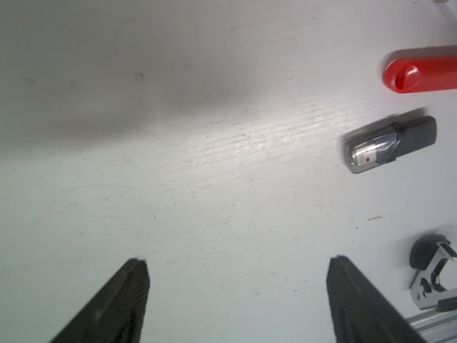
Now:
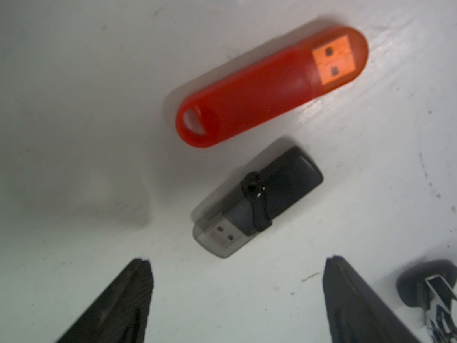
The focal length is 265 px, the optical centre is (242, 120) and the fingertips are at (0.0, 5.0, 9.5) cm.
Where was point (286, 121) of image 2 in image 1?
[435, 98]
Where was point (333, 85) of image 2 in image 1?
out of view
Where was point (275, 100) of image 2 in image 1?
[445, 79]
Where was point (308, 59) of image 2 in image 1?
out of view
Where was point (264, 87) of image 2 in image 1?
[446, 70]
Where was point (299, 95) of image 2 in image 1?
[456, 82]
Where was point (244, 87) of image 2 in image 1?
[437, 65]
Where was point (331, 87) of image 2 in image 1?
out of view
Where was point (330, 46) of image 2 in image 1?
out of view
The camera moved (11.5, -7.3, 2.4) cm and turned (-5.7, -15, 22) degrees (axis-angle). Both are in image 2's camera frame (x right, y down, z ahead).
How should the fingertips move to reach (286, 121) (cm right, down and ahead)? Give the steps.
Match in image 1: (435, 98)
Lens distortion: small
Corrected for the turn = (435, 98) rotated by (5.7, 15, -22) degrees = (539, -48)
Shift in x = 539 − 286 = 253 px
Pixels from centre = 539 − 242 = 297 px
Depth = (focal length × move right − pixels from centre × move ahead) / shift = (265 × 11.5 − 297 × 2.4) / 253 = (3047.5 − 712.8) / 253 = 2334.7 / 253 = 9.2 cm
Right of the camera = (x − centre x) × depth / focal length = (286 − 242) × 9.2 / 265 = 1.5 cm
Down from the camera = (y − centre y) × depth / focal length = (121 − 120) × 9.2 / 265 = 0.0 cm
From the fingertips = (right, down, depth) − fingertips = (1.5, 0.0, 9.2) − (0.0, 5.0, 9.5) = (1.5, -5.0, -0.3) cm
Between the fingers? no
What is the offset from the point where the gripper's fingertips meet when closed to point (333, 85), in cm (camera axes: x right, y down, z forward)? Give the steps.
Match in image 1: out of view, so can't triangulate
Depth ≈ 8.3 cm
Right of the camera = (x − centre x) × depth / focal length = (333 − 242) × 8.3 / 265 = 2.9 cm
Down from the camera = (y − centre y) × depth / focal length = (85 − 120) × 8.3 / 265 = -1.1 cm
From the fingertips = (right, down, depth) − fingertips = (2.9, -1.1, 8.3) − (0.0, 5.0, 9.5) = (2.9, -6.1, -1.2) cm
Between the fingers? no
